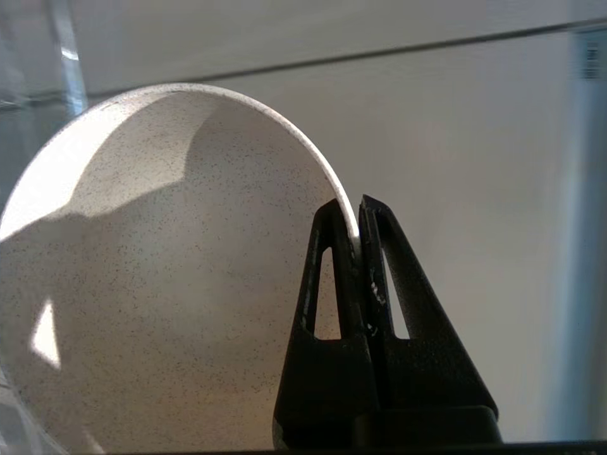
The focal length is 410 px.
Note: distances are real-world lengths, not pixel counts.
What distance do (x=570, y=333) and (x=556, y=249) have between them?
0.043m

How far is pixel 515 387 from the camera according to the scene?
21.0 cm

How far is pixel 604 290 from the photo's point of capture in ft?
0.585

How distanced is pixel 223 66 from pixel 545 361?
0.235 m

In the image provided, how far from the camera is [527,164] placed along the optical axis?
0.598 ft

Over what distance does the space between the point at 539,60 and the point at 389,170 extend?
0.268 ft

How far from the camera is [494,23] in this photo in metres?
0.175

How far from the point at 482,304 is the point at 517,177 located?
0.221 feet

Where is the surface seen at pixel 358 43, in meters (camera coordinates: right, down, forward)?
(0.027, -0.091, 0.203)

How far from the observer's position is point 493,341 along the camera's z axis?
0.210 m

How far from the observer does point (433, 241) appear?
0.211 meters

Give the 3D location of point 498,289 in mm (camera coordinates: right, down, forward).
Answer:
(98, 31, 202)

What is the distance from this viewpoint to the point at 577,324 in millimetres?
188

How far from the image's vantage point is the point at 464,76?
0.610ft
